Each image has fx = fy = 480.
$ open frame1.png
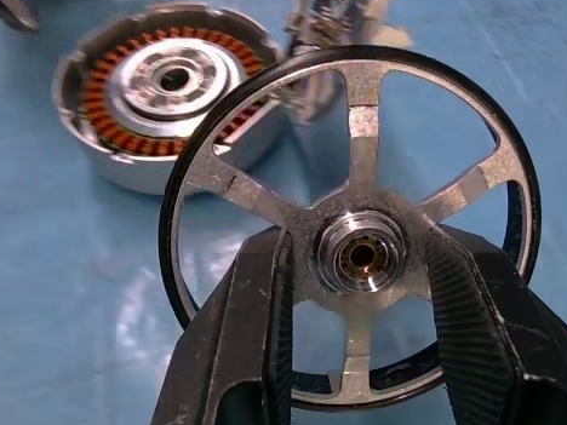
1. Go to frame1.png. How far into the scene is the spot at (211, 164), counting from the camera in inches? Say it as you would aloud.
Four inches
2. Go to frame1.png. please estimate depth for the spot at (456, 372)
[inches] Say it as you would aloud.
Three inches
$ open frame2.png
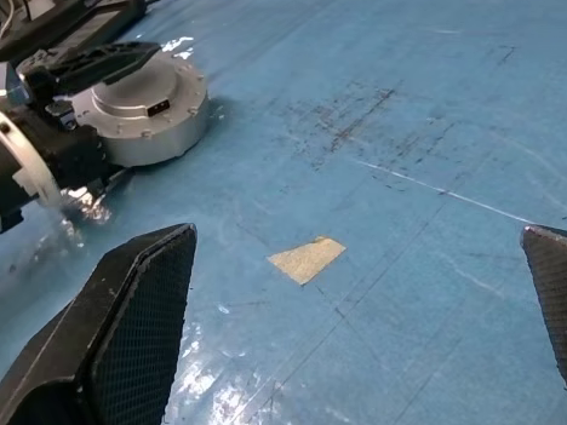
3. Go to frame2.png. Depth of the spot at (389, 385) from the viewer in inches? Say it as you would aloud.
Six inches
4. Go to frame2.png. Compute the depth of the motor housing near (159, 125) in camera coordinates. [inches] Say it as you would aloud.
Twelve inches
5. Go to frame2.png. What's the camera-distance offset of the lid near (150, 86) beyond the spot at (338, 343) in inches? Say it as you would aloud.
Six inches
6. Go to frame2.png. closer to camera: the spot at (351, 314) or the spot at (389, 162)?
The spot at (351, 314)
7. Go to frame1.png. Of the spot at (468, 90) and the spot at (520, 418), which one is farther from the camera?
The spot at (468, 90)
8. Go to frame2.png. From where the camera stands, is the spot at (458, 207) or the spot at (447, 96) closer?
The spot at (458, 207)
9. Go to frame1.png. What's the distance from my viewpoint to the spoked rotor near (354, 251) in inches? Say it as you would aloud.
Four inches
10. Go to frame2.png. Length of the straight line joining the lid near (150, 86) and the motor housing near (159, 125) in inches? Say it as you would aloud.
One inch
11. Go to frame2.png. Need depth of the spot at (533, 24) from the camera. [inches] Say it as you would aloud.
Ten inches
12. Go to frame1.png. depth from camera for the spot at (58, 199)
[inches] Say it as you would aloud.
Eight inches
